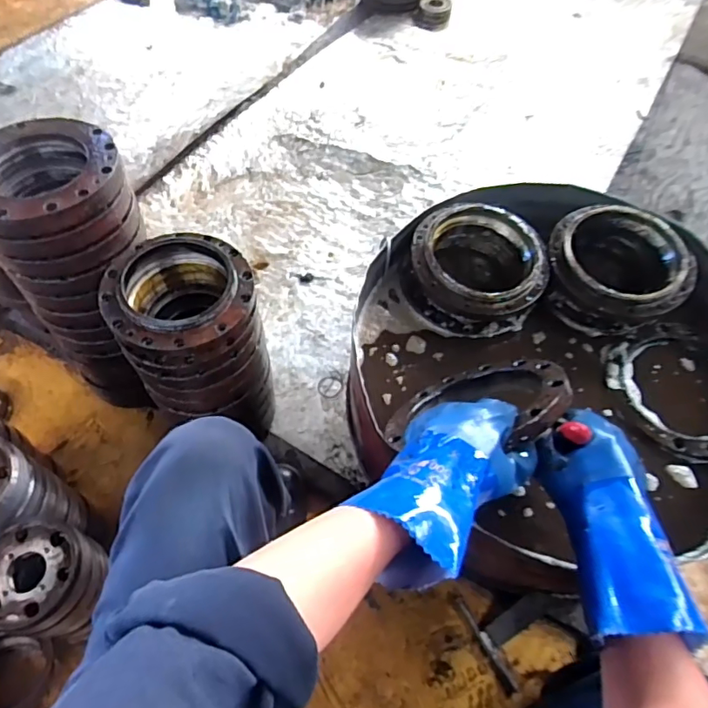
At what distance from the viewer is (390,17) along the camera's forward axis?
1.778 m

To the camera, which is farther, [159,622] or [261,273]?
[261,273]

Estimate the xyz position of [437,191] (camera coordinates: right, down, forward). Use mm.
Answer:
(211, -413, 1338)

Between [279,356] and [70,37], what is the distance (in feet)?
4.650

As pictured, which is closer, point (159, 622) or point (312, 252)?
point (159, 622)

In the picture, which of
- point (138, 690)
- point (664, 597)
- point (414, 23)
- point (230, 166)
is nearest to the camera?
point (138, 690)

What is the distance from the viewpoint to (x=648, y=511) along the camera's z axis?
429mm

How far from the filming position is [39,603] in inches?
24.45

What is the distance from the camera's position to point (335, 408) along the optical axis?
1.010 metres

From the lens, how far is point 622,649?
40.8 cm

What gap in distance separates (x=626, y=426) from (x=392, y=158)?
0.993m

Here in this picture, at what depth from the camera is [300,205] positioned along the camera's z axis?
4.347 ft

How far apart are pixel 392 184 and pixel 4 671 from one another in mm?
1247

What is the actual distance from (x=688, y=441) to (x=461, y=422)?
38.2 centimetres

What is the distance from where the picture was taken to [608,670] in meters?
0.408

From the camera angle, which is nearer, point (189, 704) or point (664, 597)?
point (189, 704)

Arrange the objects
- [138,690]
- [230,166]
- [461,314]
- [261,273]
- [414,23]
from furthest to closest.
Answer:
[414,23] > [230,166] > [261,273] > [461,314] > [138,690]

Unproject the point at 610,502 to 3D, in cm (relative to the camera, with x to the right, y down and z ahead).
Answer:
(20.8, 12.0, 44.0)

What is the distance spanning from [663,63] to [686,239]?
134.4cm

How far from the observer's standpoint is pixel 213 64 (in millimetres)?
1657

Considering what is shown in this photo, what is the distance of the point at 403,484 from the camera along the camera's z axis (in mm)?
399

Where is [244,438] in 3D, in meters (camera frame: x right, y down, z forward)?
(-0.110, 0.084, 0.540)

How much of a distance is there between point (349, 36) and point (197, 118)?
601 millimetres
